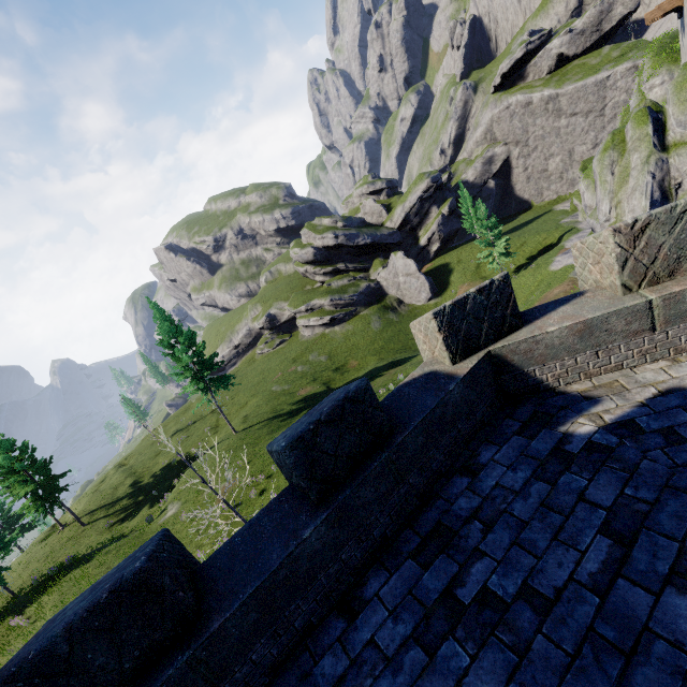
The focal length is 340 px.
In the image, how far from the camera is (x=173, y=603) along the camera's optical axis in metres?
3.25

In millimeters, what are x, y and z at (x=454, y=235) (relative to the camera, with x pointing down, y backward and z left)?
(-19482, -62031, -20063)

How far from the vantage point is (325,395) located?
122 ft

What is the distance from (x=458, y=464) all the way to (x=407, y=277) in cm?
5058

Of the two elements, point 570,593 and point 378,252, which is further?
point 378,252

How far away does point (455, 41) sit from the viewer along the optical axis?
72.2 meters

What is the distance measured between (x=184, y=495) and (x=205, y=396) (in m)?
9.05

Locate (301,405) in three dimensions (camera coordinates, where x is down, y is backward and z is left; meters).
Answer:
(6.65, -37.03, 4.57)

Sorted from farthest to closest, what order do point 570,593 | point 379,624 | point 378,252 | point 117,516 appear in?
1. point 378,252
2. point 117,516
3. point 379,624
4. point 570,593

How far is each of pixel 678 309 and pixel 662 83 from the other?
44.9 meters

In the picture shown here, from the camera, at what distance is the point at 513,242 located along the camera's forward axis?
49.6 m

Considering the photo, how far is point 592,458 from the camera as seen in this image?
13.8 ft

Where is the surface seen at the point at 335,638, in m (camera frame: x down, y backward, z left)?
(3.20, -3.72, 0.09)

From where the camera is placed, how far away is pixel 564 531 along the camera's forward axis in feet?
12.0

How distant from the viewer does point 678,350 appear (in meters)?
4.93

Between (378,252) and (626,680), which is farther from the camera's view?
(378,252)

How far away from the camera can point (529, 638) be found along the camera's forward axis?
9.97ft

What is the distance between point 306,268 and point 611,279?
5668 cm

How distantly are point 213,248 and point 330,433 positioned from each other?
277 feet

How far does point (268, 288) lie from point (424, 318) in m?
65.2

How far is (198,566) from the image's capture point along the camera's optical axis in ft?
14.3

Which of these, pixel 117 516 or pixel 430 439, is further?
pixel 117 516

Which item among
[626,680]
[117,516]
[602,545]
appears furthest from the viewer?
[117,516]
